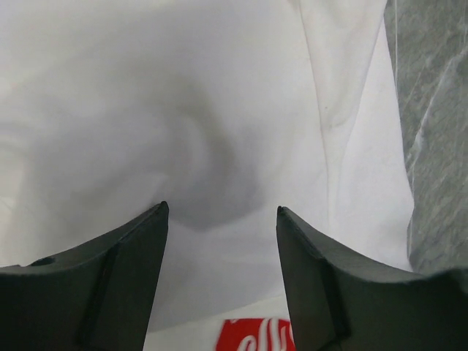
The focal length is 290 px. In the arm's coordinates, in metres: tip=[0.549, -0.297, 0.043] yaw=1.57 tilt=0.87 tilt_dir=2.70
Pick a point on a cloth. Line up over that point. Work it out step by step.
Cloth: pixel (227, 110)
Where the gripper would land: (206, 203)
Error right in the picture ≈ 0.011 m
Error up in the picture ≈ 0.054 m
Picture right, in the arm's axes = (cos(yaw), sin(yaw)) = (cos(1.57), sin(1.57)) = (0.001, 1.000)
Picture up, in the arm's axes = (-sin(yaw), cos(yaw)) = (-1.000, 0.001)
Move = error right × picture right + error up × picture up = 0.011 × (0.001, 1.000) + 0.054 × (-1.000, 0.001) = (-0.054, 0.011) m
Goal = tip + move = (0.549, -0.297) + (-0.054, 0.011) = (0.495, -0.286) m
Length of the move = √((-0.054)² + 0.011²) = 0.055 m
Lined up to begin with (within 0.02 m)? 0.055 ≥ 0.02, so no
